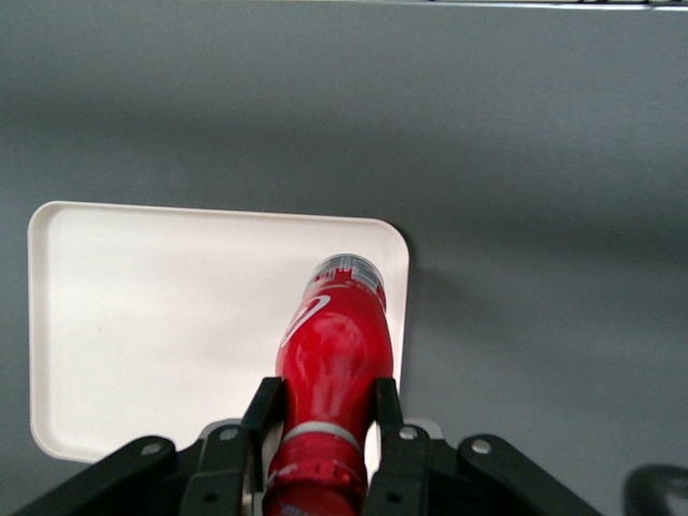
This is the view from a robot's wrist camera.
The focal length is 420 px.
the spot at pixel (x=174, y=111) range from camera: 0.383 meters
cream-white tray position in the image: (x=161, y=312)
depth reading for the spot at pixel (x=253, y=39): 0.369 meters
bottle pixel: (x=333, y=360)
